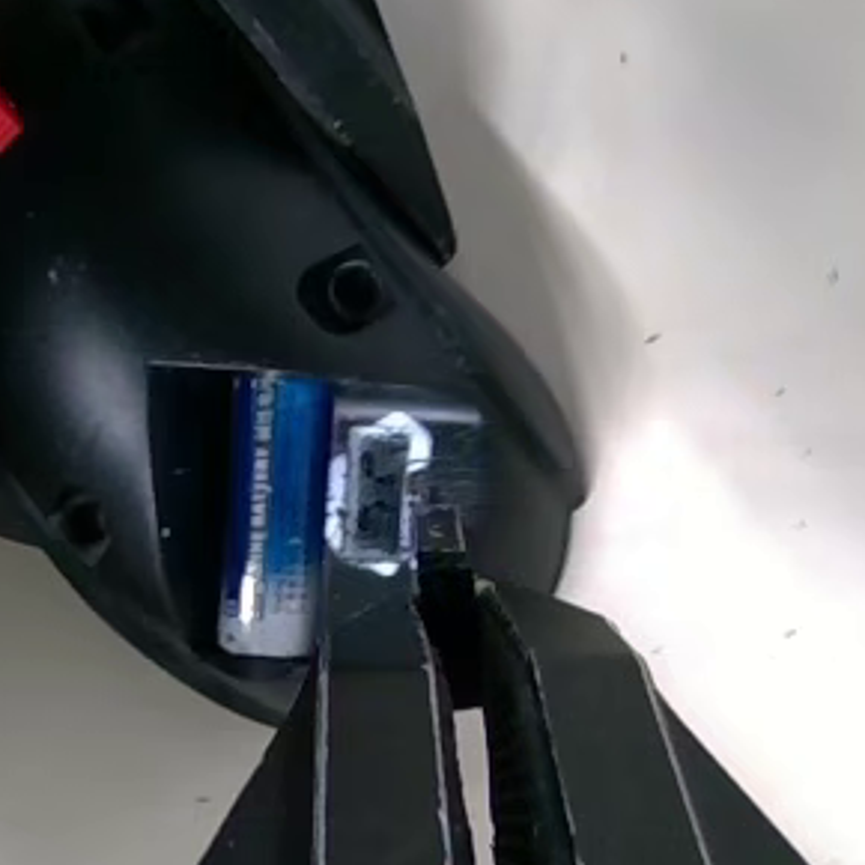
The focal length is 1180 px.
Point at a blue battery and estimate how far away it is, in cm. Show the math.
Location: (284, 413)
Edge pixels: (266, 658), (284, 378)
Size in pixels = √((284 − 266)² + (658 − 378)²) = 281 px
Real size ≈ 3.1 cm
Distance = focal length × real size / size in pixels = 1180 × 3.1 / 281 = 13.0 cm
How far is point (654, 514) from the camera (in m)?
0.147
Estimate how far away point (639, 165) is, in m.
0.146
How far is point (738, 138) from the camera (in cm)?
14.3
